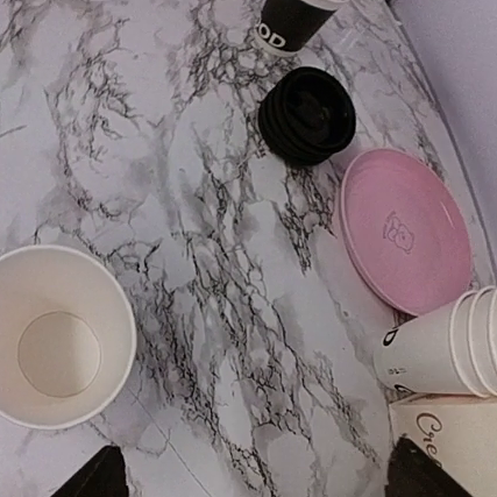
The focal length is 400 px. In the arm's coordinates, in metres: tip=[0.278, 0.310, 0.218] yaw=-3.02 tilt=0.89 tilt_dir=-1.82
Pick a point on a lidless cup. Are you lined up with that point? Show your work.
Lidless cup: at (48, 336)
Going straight down, the gripper lands at: (142, 426)
Error right in the picture ≈ -0.073 m
Error up in the picture ≈ 0.060 m
Picture right, in the arm's axes = (cos(yaw), sin(yaw)) = (cos(-3.02), sin(-3.02)) = (-0.993, -0.121)
Picture up, in the arm's axes = (-sin(yaw), cos(yaw)) = (0.121, -0.993)
Move = error right × picture right + error up × picture up = -0.073 × (-0.993, -0.121) + 0.060 × (0.121, -0.993) = (0.080, -0.051) m
Target = tip + move = (0.278, 0.310) + (0.080, -0.051) = (0.358, 0.259) m
Distance to move = √(0.080² + (-0.051)²) = 0.095 m
Lined up (within 0.02 m)? 0.095 ≥ 0.02, so no
